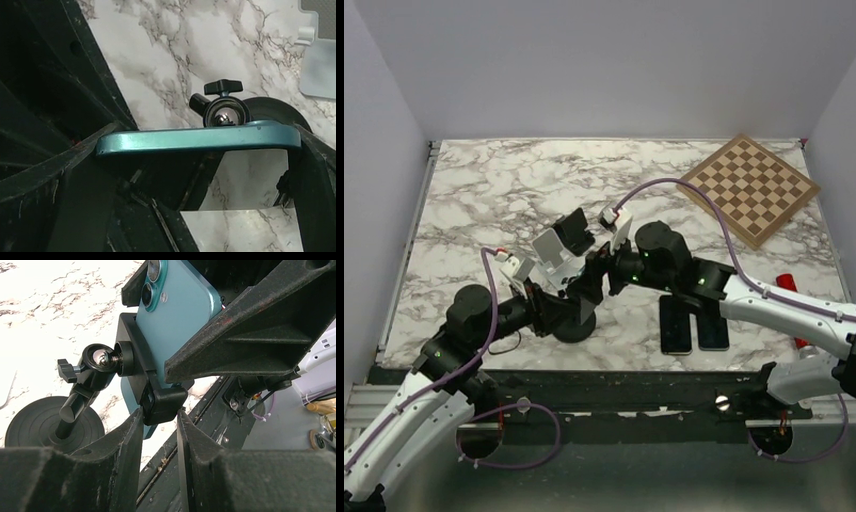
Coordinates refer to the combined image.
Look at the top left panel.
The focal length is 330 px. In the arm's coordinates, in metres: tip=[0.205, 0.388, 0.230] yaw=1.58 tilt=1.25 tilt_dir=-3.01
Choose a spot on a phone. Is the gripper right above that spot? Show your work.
Phone: at (199, 139)
Where the gripper would land: (285, 174)
Offset right in the picture: about 0.012 m, ignoring height (the point only appears left of the landing spot because of the viewpoint)
Offset up in the picture: about -0.010 m, ignoring height (the point only appears above the landing spot because of the viewpoint)
Picture right, in the arm's axes = (cos(yaw), sin(yaw)) = (cos(1.58), sin(1.58)) = (-0.009, 1.000)
Picture up, in the arm's axes = (-sin(yaw), cos(yaw)) = (-1.000, -0.009)
Move = offset right * picture right + offset up * picture up = 0.012 * (-0.009, 1.000) + (-0.010) * (-1.000, -0.009) = (0.010, 0.012) m
Target = tip + move = (0.205, 0.388) + (0.010, 0.012) = (0.215, 0.400) m
Distance to move = sqrt(0.010^2 + 0.012^2) = 0.016 m
Lined up (within 0.02 m)? 0.016 < 0.02, so yes
